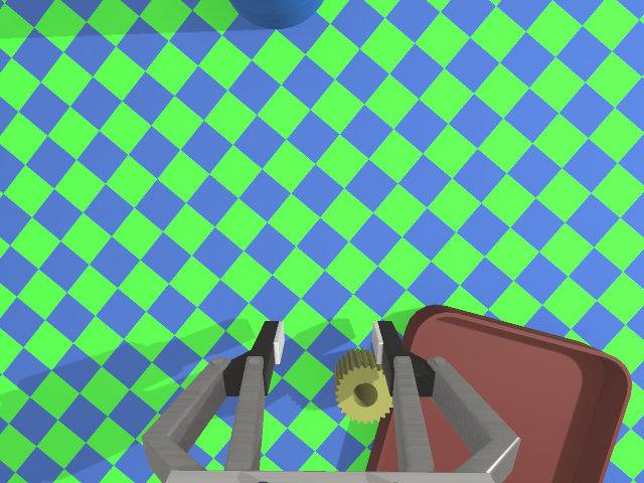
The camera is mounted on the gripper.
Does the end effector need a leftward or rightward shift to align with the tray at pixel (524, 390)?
right
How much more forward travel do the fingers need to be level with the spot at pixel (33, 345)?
approx. 1.2cm
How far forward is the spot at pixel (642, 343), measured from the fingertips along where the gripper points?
approx. 1.1cm
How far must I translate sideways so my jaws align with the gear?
right by 2.0cm
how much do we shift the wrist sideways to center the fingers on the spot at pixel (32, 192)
left by 17.2cm
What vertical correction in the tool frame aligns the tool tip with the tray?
down by 4.0cm
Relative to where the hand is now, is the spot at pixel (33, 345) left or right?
left
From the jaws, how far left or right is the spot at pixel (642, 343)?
right by 17.9cm
